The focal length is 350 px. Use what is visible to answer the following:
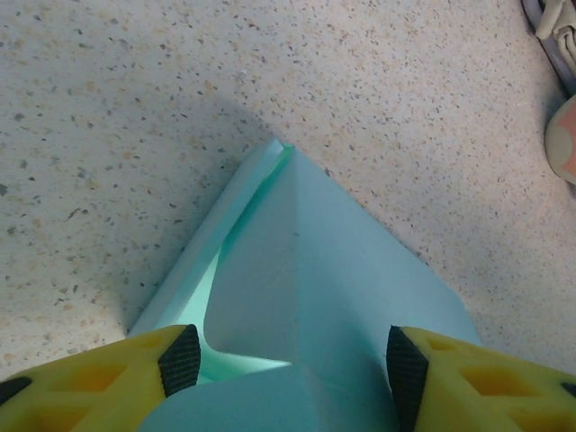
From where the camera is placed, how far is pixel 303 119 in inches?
8.08

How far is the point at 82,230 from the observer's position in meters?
0.14

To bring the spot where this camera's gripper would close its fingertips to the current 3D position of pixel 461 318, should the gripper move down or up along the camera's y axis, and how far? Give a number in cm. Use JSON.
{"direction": "down", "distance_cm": 4.2}

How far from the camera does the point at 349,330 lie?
0.341ft

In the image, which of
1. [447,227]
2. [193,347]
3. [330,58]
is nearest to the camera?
[193,347]

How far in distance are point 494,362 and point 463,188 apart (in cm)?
24.4

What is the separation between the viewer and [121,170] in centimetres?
15.3

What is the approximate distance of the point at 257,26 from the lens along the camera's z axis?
0.19 metres

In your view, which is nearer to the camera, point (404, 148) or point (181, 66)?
point (181, 66)

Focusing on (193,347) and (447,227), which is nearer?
(193,347)

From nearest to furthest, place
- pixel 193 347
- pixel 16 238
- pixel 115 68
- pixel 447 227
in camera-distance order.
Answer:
pixel 193 347, pixel 16 238, pixel 115 68, pixel 447 227

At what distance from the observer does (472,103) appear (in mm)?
297

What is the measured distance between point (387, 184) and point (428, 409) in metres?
0.18

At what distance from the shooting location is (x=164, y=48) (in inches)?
6.49

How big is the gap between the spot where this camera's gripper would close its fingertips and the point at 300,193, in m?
0.06

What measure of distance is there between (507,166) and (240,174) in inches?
10.84

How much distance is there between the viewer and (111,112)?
0.498 feet

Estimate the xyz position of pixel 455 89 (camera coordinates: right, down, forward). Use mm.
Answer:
(138, -103, 285)

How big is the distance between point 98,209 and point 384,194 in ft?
0.56

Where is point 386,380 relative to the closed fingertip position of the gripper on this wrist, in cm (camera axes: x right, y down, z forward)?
(2.7, 1.3, 0.7)

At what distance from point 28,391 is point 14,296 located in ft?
0.30

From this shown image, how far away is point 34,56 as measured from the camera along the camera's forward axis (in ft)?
0.45

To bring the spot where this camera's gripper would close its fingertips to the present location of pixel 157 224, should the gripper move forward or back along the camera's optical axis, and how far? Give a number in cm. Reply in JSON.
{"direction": "forward", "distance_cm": 6.7}

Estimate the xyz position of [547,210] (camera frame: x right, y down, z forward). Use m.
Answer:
(0.270, -0.006, 0.360)

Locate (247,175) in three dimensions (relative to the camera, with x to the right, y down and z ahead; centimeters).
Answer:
(-1.7, -1.7, 15.2)

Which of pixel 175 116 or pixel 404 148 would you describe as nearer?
pixel 175 116

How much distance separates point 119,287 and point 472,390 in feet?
0.45
